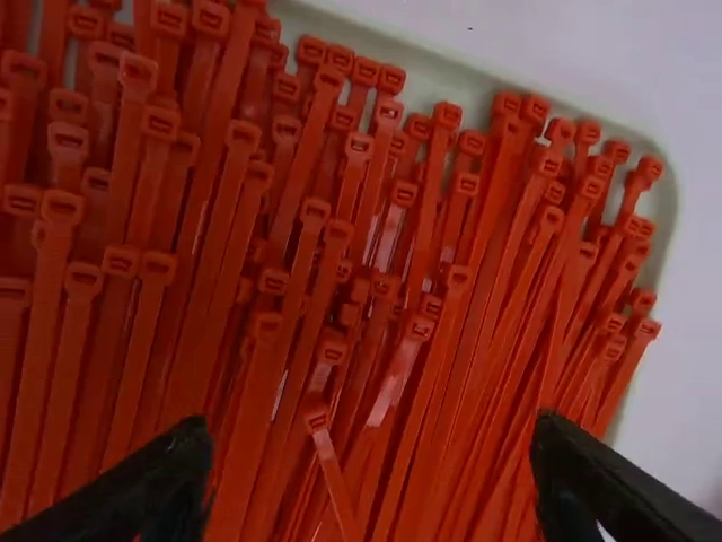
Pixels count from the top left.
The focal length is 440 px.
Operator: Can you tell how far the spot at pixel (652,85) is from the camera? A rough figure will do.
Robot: 19 centimeters.
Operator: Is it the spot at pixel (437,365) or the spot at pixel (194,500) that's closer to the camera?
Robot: The spot at pixel (194,500).
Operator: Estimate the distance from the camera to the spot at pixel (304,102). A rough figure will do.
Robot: 14 centimeters.
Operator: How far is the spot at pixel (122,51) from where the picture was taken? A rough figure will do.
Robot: 12 centimeters.
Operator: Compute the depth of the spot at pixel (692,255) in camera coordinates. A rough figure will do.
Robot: 21 centimeters.
